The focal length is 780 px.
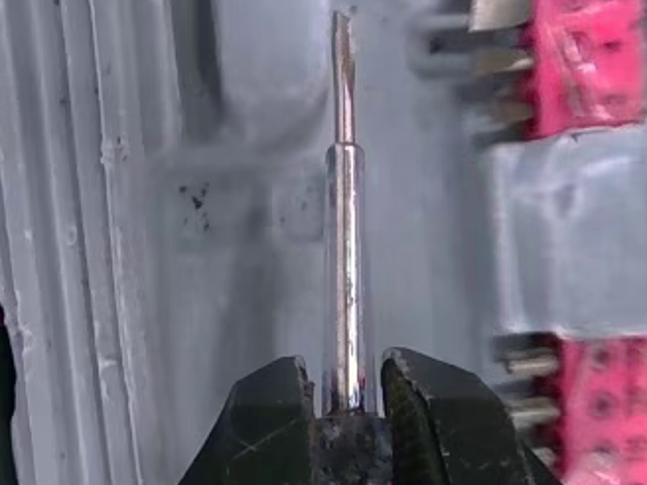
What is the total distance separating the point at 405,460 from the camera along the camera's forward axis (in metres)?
0.080

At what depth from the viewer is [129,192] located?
119mm

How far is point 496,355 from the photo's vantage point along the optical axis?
128 mm

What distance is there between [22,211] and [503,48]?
0.077 metres

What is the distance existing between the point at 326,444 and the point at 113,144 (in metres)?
0.058

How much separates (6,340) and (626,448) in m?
0.097

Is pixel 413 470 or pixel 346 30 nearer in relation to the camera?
pixel 413 470

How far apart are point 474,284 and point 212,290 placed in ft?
0.138

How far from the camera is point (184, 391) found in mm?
125

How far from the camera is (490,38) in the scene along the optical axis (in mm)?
125

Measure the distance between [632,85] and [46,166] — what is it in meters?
0.089

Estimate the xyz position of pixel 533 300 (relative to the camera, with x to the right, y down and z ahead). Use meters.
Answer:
(0.033, 0.009, 0.124)

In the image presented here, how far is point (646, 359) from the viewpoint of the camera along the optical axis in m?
0.123

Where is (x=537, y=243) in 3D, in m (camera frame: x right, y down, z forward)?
(0.033, 0.000, 0.124)

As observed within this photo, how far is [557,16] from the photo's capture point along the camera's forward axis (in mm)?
122

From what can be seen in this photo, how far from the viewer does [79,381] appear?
11.4 cm

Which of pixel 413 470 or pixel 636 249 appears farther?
pixel 636 249

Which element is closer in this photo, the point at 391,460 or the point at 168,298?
the point at 391,460

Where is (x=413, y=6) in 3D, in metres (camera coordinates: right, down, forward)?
(0.014, -0.036, 0.126)

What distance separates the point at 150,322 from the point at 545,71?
7.1cm

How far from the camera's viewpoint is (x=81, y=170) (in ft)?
0.381
